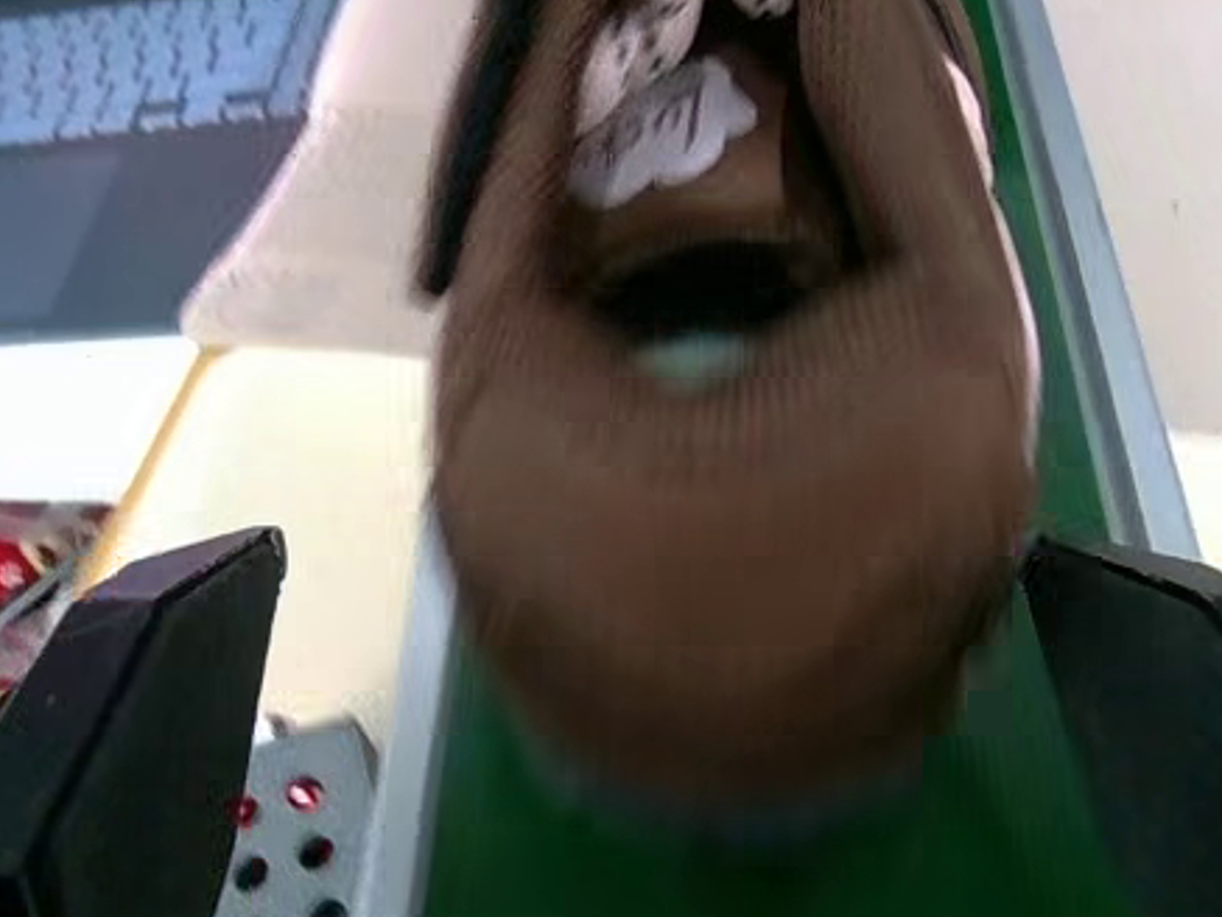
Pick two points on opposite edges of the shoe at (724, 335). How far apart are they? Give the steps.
Physical size ≈ 5.2 cm
Edge pixels: (443, 335), (1033, 335)
Apparent size = 1033 - 443 = 590 px
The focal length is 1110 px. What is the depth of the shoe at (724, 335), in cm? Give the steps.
Distance = focal length * physical size / apparent size = 1110 * 5.2 / 590 = 9.8 cm
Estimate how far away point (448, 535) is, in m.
0.10
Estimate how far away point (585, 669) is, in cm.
8.9
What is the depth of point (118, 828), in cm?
6.8
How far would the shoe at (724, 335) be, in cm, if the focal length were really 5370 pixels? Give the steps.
Distance = focal length * physical size / apparent size = 5370 * 5.2 / 590 = 47.3 cm
